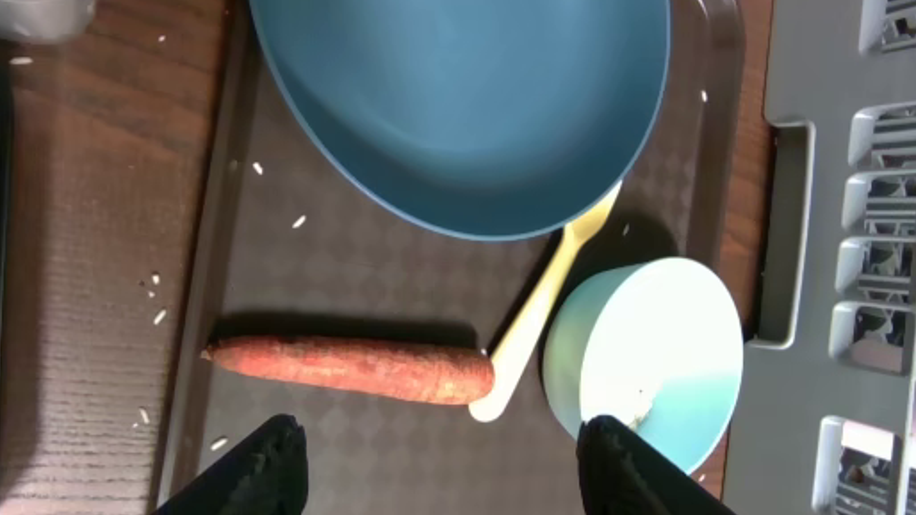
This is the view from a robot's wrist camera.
Relative to where the hand is now, is the white-and-light-blue bowl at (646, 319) left or right?
Options: left | right

right

From the tips of the fingers, how far forward along the approach axis is the white-and-light-blue bowl?
Options: 40.3 centimeters | 76.1 centimeters | 21.3 centimeters | 11.3 centimeters

21.3 centimeters

